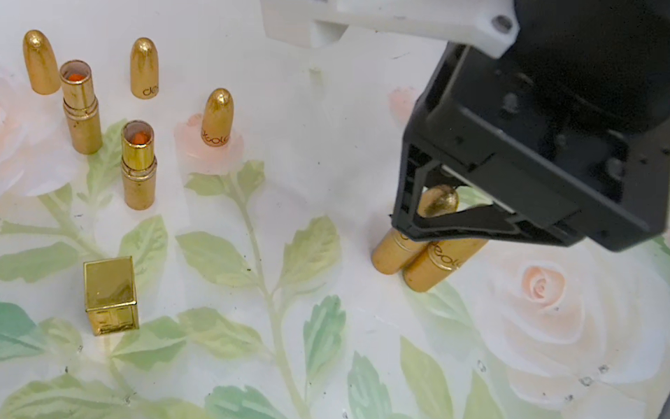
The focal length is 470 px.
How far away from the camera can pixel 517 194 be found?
0.165 metres

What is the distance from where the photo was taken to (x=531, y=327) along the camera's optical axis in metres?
0.315

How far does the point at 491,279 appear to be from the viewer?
323 mm

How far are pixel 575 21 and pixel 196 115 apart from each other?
0.231m

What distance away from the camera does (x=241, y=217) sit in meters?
0.286

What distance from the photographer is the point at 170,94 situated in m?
0.314

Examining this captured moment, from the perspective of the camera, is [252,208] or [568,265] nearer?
[252,208]

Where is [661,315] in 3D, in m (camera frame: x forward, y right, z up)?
(0.352, 0.197, -0.061)

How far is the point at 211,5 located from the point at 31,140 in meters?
0.180

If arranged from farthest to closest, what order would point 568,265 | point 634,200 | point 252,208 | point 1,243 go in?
point 568,265 → point 252,208 → point 1,243 → point 634,200

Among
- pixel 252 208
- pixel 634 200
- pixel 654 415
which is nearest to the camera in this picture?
pixel 634 200

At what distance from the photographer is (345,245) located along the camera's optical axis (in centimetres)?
30.1

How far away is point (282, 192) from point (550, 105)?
0.573ft

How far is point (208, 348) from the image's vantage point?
24.3 centimetres

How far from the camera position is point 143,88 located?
29.9 cm

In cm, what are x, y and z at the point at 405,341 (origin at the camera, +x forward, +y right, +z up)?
(28.3, 3.6, -6.9)

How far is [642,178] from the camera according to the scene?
0.162 m

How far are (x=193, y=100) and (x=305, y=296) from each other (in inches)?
5.91

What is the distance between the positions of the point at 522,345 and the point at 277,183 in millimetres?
168

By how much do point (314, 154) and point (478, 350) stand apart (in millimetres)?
148

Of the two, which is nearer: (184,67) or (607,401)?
(607,401)

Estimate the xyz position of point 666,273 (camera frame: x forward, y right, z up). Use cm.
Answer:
(37.0, 21.0, -3.9)

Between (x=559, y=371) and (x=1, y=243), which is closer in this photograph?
(x=1, y=243)
